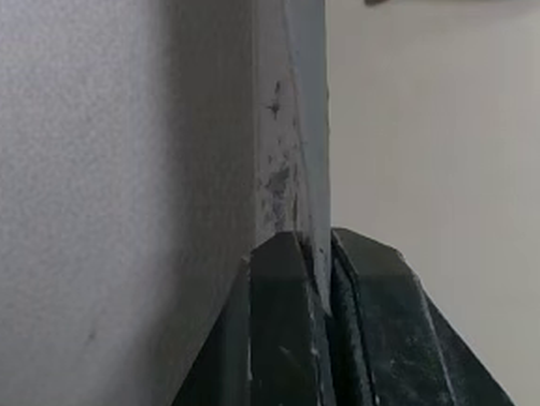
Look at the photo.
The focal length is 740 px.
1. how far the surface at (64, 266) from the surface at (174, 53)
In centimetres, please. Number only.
4
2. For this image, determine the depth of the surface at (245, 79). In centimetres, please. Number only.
11
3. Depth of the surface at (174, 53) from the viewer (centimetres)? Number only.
11
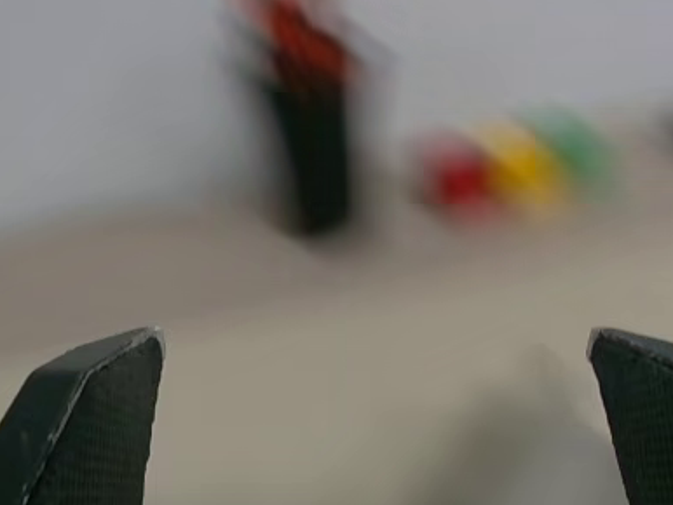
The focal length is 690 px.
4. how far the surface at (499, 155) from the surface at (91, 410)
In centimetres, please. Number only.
48
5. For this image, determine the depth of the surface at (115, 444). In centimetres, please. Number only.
8
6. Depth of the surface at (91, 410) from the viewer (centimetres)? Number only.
7
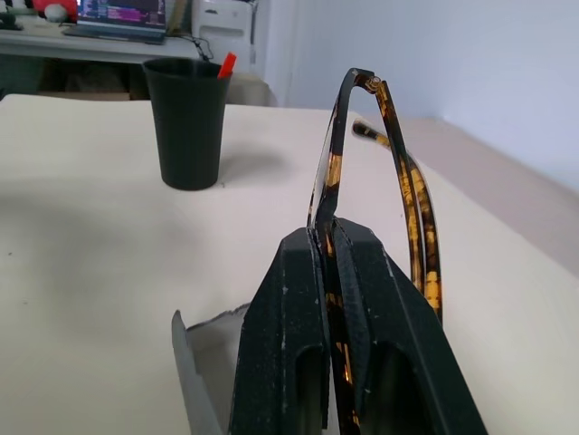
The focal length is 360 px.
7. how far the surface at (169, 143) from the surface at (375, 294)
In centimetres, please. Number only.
32
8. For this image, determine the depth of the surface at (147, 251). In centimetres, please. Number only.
28
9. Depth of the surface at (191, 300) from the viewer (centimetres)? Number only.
23
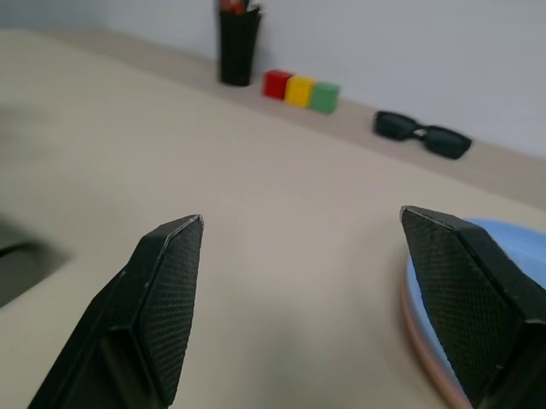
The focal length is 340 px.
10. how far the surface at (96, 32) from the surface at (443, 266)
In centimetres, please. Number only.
95
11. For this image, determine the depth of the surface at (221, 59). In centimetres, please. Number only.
58
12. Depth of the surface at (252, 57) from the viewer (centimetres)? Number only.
59
